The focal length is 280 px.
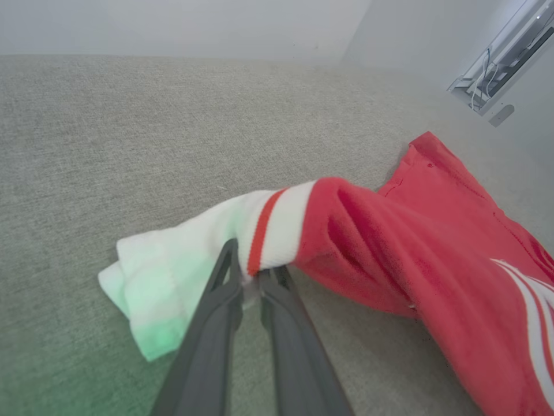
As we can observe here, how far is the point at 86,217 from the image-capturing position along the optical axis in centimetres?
14.2

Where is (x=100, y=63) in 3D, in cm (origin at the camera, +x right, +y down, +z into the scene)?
(-15.5, -12.7, 23.3)

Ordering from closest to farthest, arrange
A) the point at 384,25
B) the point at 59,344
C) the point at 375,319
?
1. the point at 59,344
2. the point at 375,319
3. the point at 384,25

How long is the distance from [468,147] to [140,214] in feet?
1.28

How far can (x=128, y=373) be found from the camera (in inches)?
4.31

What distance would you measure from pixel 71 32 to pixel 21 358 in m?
0.34

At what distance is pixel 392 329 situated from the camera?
0.16 m

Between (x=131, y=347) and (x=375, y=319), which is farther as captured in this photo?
(x=375, y=319)

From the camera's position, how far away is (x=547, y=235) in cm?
30.4

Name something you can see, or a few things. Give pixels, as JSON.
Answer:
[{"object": "garment", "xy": [440, 254]}, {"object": "cable fixture", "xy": [509, 57]}]

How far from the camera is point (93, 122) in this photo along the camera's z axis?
7.31 inches

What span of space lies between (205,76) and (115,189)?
0.17 m

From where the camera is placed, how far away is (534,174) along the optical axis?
0.40 meters

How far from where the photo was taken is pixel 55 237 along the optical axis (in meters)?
0.13

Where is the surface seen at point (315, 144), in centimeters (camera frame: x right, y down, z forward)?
(3.3, -5.5, 25.0)

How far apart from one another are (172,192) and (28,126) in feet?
0.35

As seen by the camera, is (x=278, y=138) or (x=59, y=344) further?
(x=278, y=138)

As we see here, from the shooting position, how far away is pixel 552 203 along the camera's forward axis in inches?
14.27
